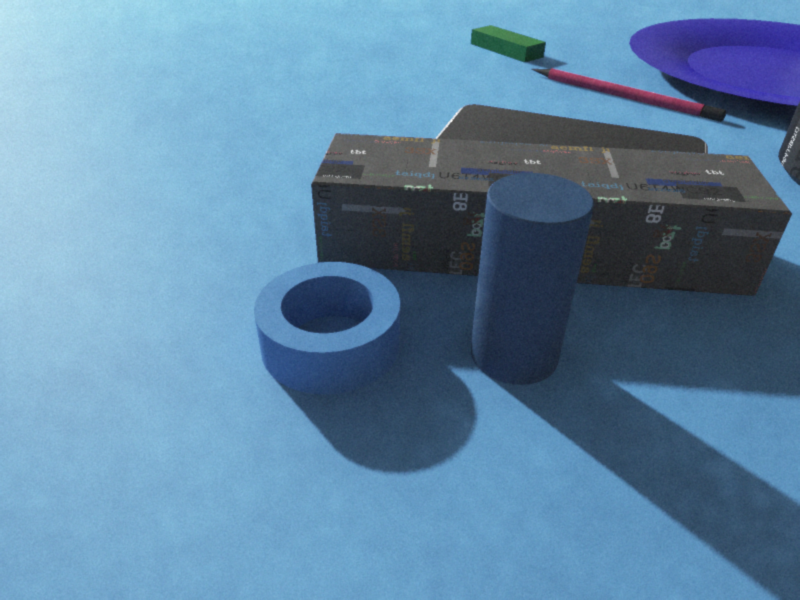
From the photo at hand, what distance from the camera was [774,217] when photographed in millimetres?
230

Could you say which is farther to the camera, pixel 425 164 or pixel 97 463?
pixel 425 164

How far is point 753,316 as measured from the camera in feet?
0.795

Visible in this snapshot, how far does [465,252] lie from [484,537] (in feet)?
0.394

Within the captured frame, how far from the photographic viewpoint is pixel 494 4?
63.3cm

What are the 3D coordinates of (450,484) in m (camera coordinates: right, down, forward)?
(0.015, 0.053, 0.180)

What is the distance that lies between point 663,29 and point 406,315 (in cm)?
41.9

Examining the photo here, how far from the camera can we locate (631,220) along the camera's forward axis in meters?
0.237

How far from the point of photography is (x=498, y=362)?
0.208 metres

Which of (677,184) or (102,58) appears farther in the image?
(102,58)

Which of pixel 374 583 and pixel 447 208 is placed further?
pixel 447 208

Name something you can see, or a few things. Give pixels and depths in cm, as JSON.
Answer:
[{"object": "block", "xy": [508, 43], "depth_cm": 49.1}, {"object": "pen", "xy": [635, 94], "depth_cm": 41.9}]

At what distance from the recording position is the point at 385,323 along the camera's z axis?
0.207 meters

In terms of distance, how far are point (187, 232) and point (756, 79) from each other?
16.08 inches

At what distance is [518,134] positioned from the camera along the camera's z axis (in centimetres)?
35.7

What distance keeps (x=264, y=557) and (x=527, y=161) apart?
0.180 m

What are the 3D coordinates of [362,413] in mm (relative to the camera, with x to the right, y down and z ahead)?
(-12, 36, 201)

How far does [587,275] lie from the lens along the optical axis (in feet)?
0.835
